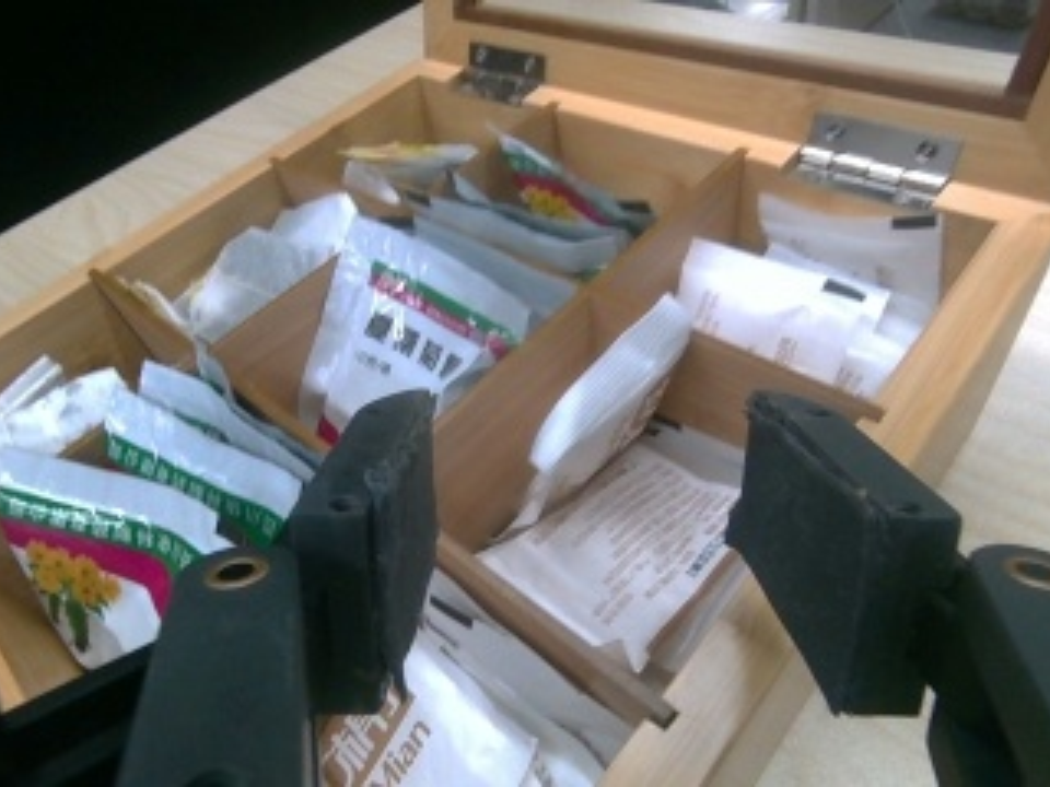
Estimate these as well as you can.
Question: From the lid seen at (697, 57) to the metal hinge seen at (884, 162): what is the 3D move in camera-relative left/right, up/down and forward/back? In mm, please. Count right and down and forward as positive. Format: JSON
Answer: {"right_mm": 42, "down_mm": 40, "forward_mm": -27}

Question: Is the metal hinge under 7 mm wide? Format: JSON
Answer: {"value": false}

